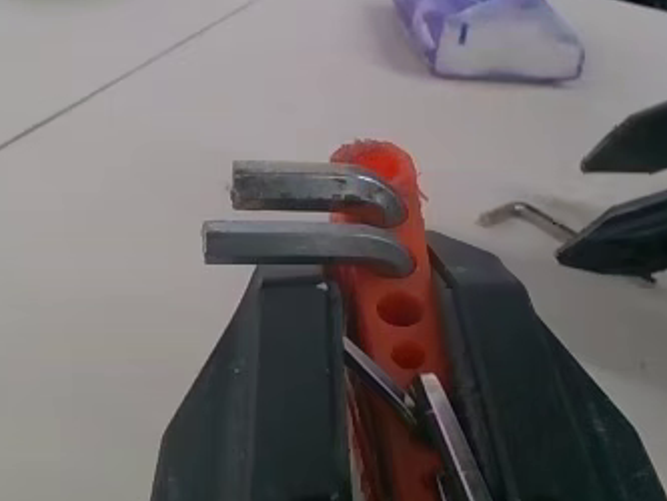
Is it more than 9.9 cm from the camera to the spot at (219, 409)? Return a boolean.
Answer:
false
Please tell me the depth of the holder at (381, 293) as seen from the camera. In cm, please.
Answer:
8.1 cm
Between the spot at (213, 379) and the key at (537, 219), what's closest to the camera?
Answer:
the spot at (213, 379)
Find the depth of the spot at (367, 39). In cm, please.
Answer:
49.3 cm
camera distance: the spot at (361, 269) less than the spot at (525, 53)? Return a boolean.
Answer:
true
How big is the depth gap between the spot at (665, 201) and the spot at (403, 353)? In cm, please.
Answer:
20.1 cm
